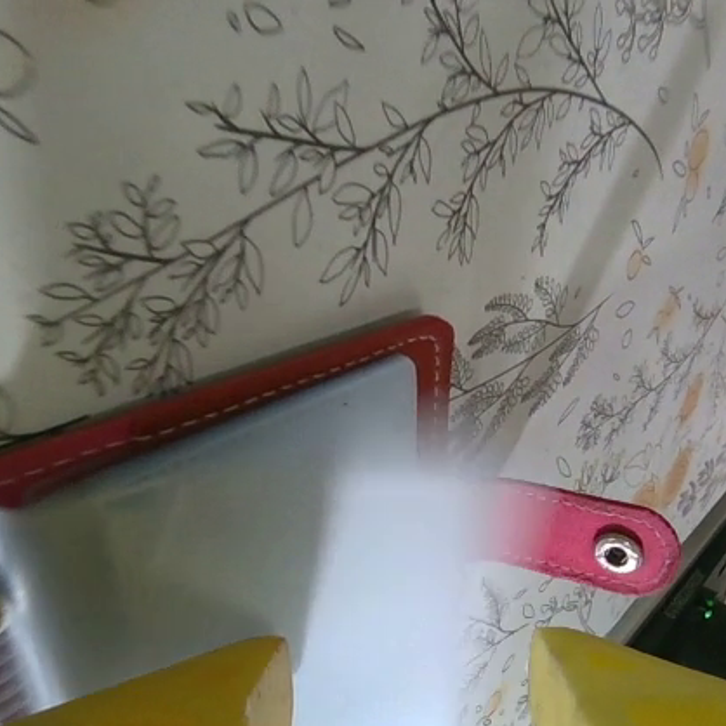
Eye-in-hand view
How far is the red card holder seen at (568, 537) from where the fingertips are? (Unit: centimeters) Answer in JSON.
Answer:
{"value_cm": 6.0}
